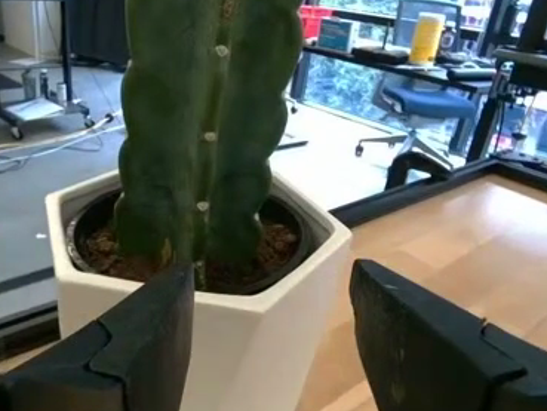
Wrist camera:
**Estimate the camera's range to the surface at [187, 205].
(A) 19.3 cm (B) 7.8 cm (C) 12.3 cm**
(A)

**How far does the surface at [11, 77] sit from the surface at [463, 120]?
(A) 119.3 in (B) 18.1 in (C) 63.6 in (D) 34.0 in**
(A)

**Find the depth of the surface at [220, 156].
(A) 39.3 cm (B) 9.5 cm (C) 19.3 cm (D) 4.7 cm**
(C)

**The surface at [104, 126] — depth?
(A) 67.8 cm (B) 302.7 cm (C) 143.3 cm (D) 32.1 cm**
(B)

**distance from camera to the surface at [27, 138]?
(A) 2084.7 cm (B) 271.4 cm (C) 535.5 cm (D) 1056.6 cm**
(B)

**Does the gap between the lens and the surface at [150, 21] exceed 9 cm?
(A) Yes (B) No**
(A)

